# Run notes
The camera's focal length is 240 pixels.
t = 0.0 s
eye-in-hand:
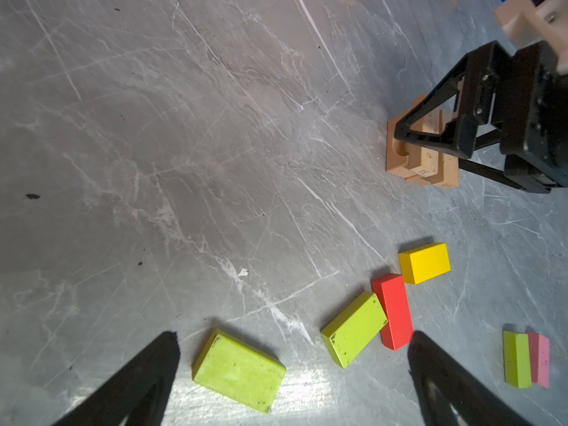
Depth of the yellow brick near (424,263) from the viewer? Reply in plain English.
It's 249 mm away.
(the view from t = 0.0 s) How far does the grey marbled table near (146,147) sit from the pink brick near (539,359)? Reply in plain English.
I'd say 518 mm.
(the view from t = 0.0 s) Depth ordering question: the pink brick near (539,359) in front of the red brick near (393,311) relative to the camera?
no
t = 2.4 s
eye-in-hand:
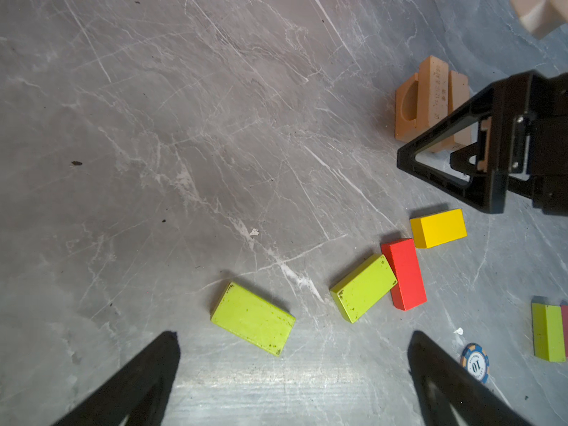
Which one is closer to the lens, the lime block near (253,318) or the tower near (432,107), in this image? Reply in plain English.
The lime block, it seems.
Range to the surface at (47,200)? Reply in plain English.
It's roughly 173 mm from the lens.
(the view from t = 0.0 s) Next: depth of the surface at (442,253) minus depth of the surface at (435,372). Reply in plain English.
184 mm farther.
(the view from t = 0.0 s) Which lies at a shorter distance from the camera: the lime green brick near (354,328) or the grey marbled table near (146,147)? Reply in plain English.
The grey marbled table is the nearer one.
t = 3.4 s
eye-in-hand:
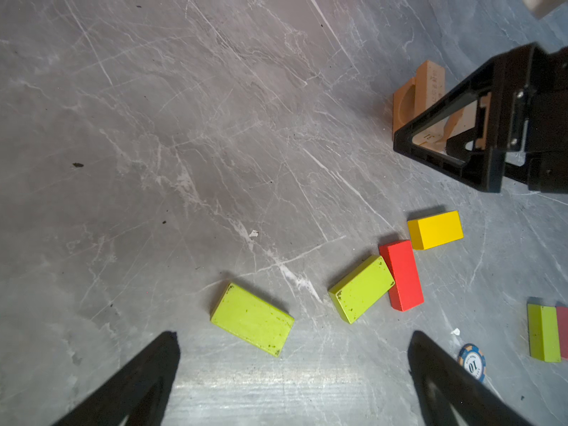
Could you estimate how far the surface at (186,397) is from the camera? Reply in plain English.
About 184 mm from the camera.
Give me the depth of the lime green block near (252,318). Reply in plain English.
Approximately 188 mm.
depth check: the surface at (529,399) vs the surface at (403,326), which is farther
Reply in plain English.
The surface at (529,399) sits farther back.
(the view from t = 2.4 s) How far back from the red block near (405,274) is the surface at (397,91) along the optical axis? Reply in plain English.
Depth difference is 39 mm.
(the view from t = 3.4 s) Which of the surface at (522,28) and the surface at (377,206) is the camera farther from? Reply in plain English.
The surface at (522,28) is further.
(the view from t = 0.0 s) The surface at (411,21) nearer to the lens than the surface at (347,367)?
no
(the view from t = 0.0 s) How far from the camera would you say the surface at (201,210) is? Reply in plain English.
Maybe 186 mm.
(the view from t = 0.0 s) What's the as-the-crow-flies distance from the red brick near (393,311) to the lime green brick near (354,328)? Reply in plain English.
Roughly 47 mm.
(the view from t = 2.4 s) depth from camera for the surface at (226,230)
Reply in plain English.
202 mm or so.
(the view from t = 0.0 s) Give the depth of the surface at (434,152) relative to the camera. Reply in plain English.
It's about 230 mm away.
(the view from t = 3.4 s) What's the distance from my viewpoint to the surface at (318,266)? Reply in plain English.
Close to 224 mm.
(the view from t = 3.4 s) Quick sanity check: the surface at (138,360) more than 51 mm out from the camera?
yes
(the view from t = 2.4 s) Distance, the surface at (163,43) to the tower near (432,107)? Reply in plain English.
roughly 250 mm
